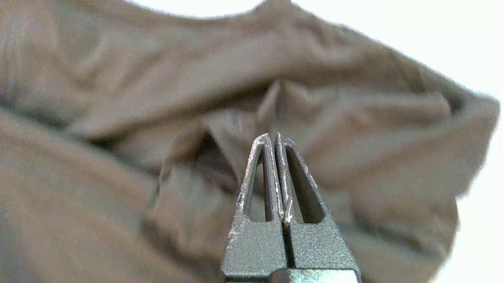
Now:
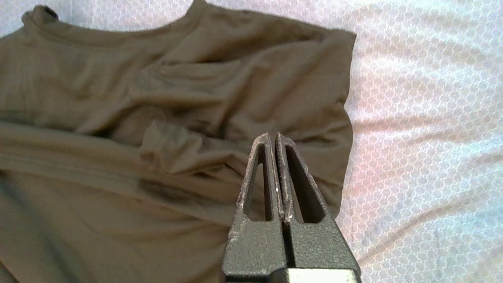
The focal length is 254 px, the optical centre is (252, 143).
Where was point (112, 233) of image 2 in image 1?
[92, 278]
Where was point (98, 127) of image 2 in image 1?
[98, 132]
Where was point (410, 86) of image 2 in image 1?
out of view
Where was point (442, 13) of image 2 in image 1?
out of view
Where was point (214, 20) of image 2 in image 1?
[296, 27]
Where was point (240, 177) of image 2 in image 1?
hidden
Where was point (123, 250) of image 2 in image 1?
out of view
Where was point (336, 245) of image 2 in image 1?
on the gripper
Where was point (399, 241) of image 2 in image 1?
out of view
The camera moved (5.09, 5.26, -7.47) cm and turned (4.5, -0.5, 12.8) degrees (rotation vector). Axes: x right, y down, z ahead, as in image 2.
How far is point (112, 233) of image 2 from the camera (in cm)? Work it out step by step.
In image 1: (92, 278)
Lens distortion: small
Corrected for the turn = (92, 278) rotated by (-4.5, 0.5, -12.8) degrees = (124, 338)
Shift in y = 338 - 233 = 105 px
Pixels from centre = 338 - 143 = 195 px
Depth = (focal length × move down - pixels from centre × move ahead) / shift = (254 × 5.26 - 195 × (-7.47)) / 105 = (1336.04 - (-1456.65)) / 105 = 2792.69 / 105 = 26.6 cm
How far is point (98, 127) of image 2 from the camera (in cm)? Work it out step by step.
In image 1: (98, 132)
Lens distortion: small
Corrected for the turn = (98, 132) rotated by (-4.5, 0.5, -12.8) degrees = (104, 186)
Shift in y = 186 - 127 = 59 px
Pixels from centre = 186 - 143 = 43 px
Depth = (focal length × move down - pixels from centre × move ahead) / shift = (254 × 5.26 - 43 × (-7.47)) / 59 = (1336.04 - (-321.21)) / 59 = 1657.25 / 59 = 28.1 cm
